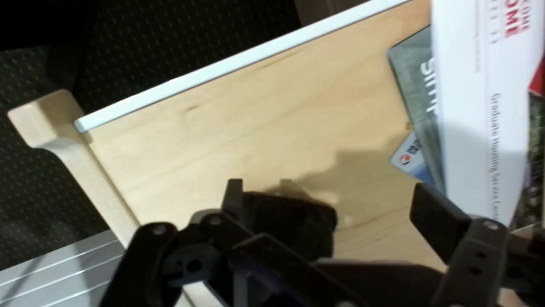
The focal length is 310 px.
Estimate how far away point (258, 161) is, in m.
0.231
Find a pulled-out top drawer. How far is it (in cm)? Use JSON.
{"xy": [255, 127], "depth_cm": 22.0}
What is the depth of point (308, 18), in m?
0.789
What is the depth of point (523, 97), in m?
0.215
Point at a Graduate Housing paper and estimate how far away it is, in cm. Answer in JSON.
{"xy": [480, 107], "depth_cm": 21.7}
